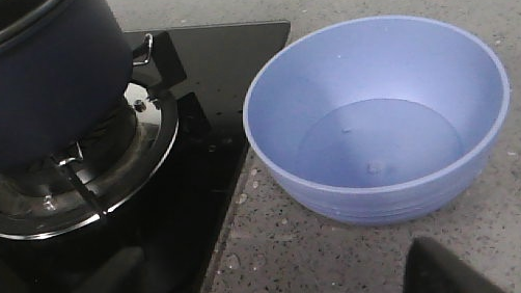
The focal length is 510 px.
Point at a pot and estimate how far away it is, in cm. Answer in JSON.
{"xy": [37, 52], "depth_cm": 28.4}
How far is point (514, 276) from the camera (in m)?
0.27
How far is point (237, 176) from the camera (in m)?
0.37
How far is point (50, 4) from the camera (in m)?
0.28
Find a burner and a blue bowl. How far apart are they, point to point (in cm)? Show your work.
Burner: pixel (79, 201), depth ≈ 36.4 cm
Blue bowl: pixel (374, 117), depth ≈ 35.7 cm
Difference in the image plane ≈ 21.8 cm
Depth difference = 36.4 − 35.7 = 0.7 cm
Distance = √(difference in the image plane² + depth difference²) = √(21.8² + 0.7²) = 21.8 cm
